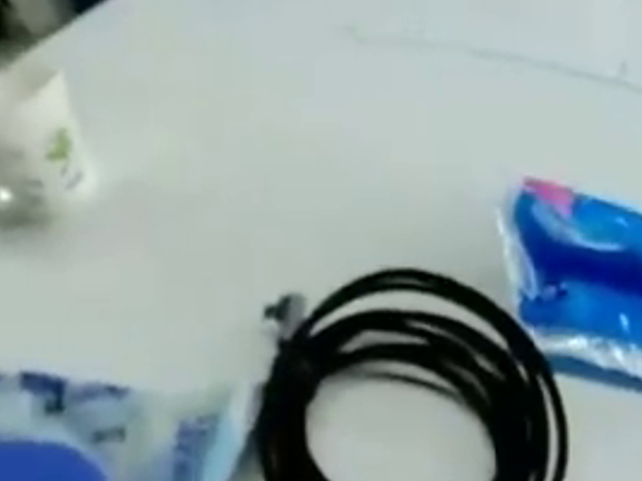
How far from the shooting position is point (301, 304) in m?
0.20

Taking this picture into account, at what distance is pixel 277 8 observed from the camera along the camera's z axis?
0.54 metres

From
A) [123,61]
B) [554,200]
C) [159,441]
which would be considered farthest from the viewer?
[123,61]

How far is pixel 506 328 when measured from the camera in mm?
176

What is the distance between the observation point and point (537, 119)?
0.33 meters

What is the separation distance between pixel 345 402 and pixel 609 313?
124 millimetres

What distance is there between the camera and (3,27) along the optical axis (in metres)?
3.43

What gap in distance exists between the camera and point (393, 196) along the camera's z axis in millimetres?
267

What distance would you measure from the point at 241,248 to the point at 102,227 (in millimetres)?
88

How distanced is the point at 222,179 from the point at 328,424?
165mm

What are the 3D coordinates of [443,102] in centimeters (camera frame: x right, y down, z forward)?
(8.9, -9.7, 34.2)

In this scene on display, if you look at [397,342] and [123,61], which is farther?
[123,61]

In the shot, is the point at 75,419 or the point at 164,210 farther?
the point at 164,210

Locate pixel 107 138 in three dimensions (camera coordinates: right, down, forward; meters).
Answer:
(-0.151, -0.080, 0.348)

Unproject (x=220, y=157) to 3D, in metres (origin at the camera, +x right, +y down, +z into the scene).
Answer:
(-0.059, -0.052, 0.307)

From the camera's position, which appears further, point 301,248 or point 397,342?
point 301,248

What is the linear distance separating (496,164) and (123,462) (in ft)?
0.81

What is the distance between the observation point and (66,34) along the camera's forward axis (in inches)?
24.30

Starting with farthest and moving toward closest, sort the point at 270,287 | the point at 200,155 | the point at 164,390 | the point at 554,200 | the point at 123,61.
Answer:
the point at 123,61, the point at 200,155, the point at 554,200, the point at 270,287, the point at 164,390

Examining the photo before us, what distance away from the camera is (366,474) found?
0.520 feet

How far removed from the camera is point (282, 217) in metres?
0.26

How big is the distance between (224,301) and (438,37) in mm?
347

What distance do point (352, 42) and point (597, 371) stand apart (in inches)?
13.62
